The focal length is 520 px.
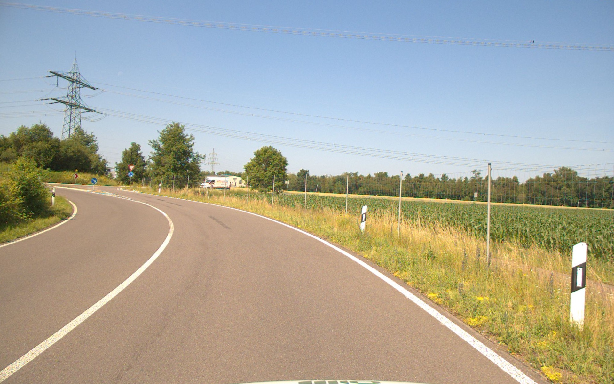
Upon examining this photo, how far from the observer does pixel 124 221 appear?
2232cm

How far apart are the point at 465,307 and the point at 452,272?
199cm

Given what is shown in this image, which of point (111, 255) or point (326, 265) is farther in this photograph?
point (111, 255)

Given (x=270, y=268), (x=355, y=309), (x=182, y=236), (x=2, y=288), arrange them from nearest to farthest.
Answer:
(x=355, y=309)
(x=2, y=288)
(x=270, y=268)
(x=182, y=236)

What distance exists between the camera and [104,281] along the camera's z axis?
28.2 feet

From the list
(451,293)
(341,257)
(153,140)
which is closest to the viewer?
(451,293)

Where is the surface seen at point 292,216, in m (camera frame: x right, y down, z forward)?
(-0.92, 1.22, 23.74)

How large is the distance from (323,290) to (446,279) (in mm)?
1882

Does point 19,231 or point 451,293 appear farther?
point 19,231

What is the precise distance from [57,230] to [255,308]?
14.4 meters

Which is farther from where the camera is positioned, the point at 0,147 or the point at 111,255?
the point at 0,147

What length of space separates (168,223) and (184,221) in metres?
0.73

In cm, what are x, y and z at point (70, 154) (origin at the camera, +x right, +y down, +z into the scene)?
(-3439, -462, 7347)

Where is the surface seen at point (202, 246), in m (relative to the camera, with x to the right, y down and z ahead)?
(-2.86, 1.44, 13.45)

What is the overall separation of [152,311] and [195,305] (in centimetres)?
59

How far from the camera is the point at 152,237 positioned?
15809 mm

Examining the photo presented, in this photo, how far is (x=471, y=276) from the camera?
878 cm

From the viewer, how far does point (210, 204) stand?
35.5 m

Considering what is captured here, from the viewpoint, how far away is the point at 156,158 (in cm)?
6808

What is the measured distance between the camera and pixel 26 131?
68.8 meters

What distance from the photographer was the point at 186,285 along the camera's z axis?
827 centimetres

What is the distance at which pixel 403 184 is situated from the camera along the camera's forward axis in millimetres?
13842

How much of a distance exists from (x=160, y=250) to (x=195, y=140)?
187 feet
